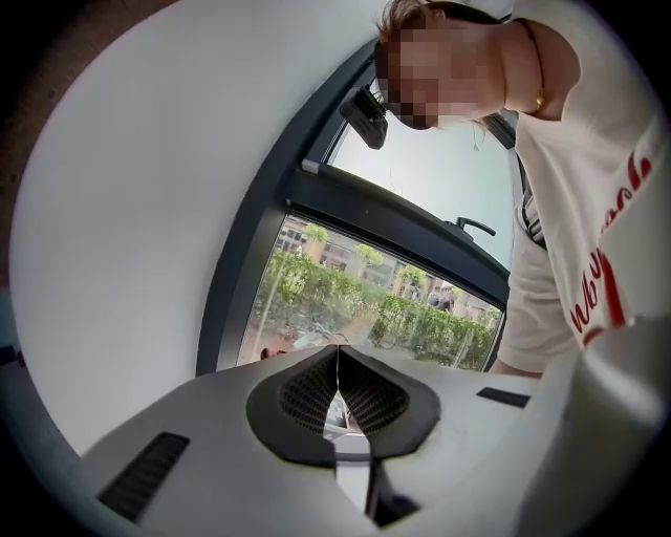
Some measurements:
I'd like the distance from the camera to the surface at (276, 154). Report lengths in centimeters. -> 23.7 centimeters
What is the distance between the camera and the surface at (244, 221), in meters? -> 0.231 meters
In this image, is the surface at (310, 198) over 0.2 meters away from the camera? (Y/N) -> Y
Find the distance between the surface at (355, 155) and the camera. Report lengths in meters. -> 0.372 meters
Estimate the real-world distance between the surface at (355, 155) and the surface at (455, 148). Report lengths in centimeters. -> 40.1 centimeters
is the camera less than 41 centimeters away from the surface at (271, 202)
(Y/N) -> Y
